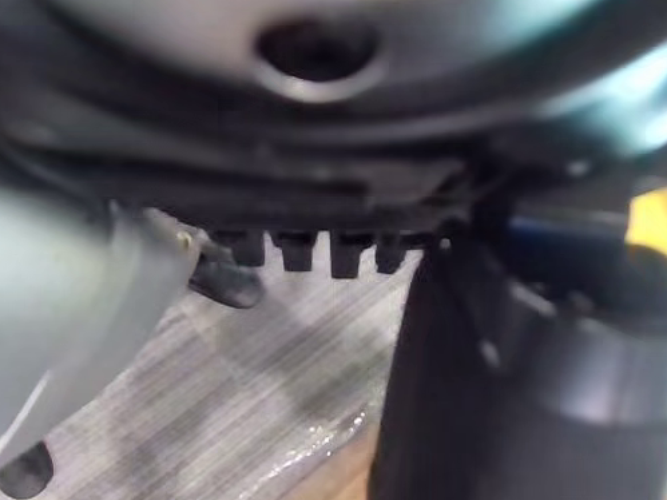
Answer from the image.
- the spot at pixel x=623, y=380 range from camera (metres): 0.043
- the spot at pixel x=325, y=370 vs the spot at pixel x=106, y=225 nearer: spot at pixel x=106, y=225
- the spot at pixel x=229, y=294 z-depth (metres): 0.516
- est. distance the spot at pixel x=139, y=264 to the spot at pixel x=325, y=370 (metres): 0.573
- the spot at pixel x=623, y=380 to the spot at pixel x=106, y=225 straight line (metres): 0.095
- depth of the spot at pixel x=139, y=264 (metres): 0.114
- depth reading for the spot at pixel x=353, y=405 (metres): 0.657
